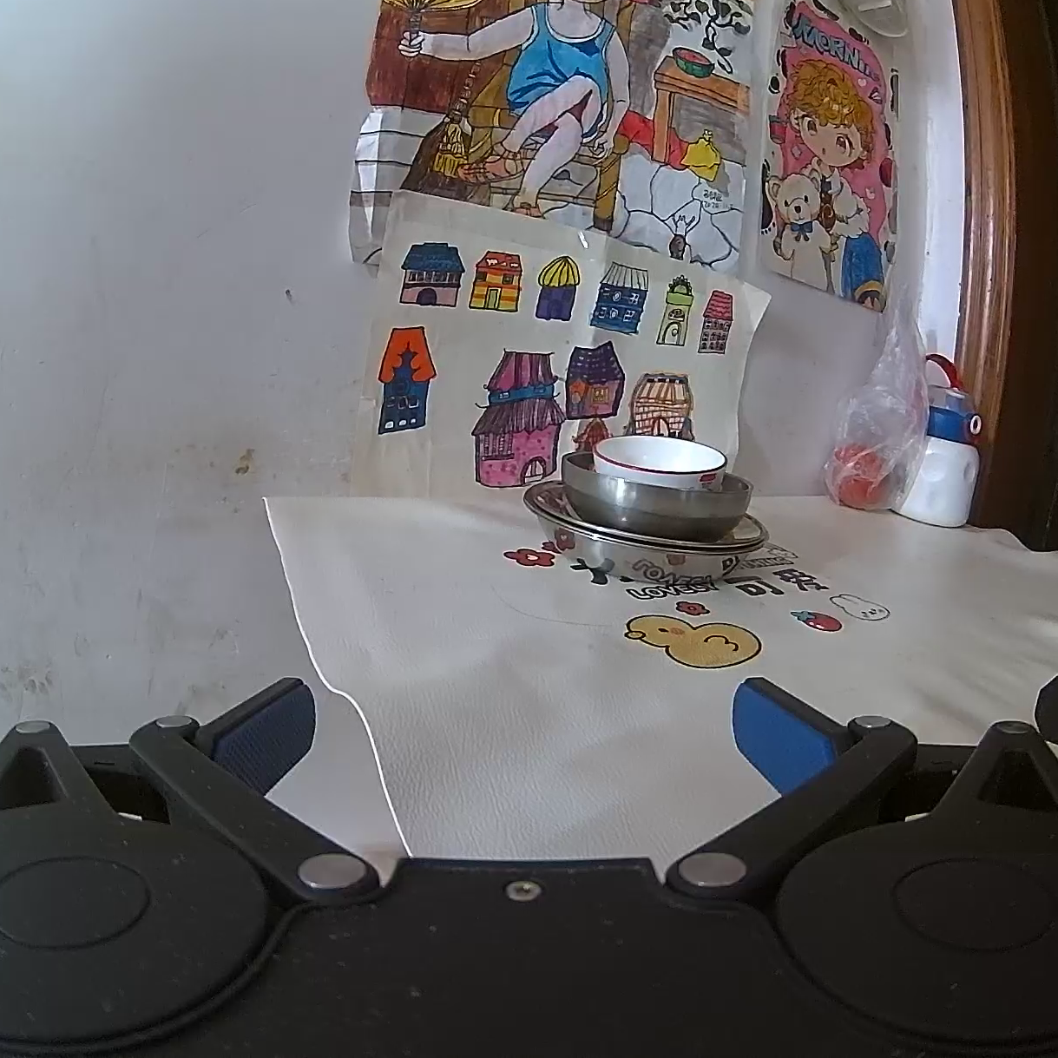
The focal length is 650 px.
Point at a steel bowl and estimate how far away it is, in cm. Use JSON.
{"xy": [656, 509], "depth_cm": 37.4}
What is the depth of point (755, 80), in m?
0.513
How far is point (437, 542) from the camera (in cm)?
41.0
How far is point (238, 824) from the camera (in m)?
0.065
